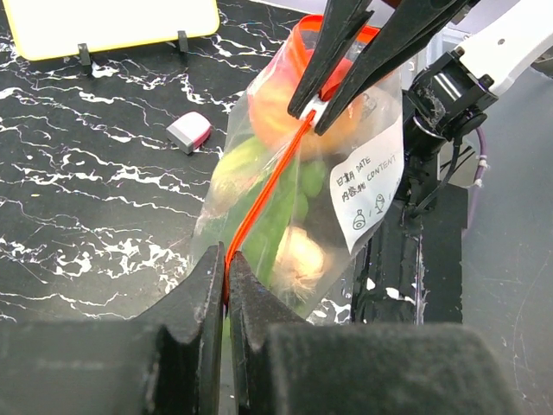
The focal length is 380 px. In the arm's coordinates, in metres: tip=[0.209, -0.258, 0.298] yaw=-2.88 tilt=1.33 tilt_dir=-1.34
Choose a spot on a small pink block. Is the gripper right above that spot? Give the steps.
Small pink block: at (188, 130)
Where the gripper would land: (202, 344)
Gap right in the picture ≈ -0.029 m
Gap up in the picture ≈ 0.270 m
Picture right, in the arm's axes = (cos(yaw), sin(yaw)) = (cos(-2.88), sin(-2.88)) = (-0.966, -0.259)
Picture up, in the arm's axes = (-sin(yaw), cos(yaw)) = (0.259, -0.966)
Move = gap right × picture right + gap up × picture up = -0.029 × (-0.966, -0.259) + 0.270 × (0.259, -0.966) = (0.098, -0.253) m
New position = tip + move = (0.209, -0.258) + (0.098, -0.253) = (0.307, -0.511) m
Length of the move = √(0.098² + (-0.253)²) = 0.271 m
Lined up (within 0.02 m)? 0.271 ≥ 0.02, so no
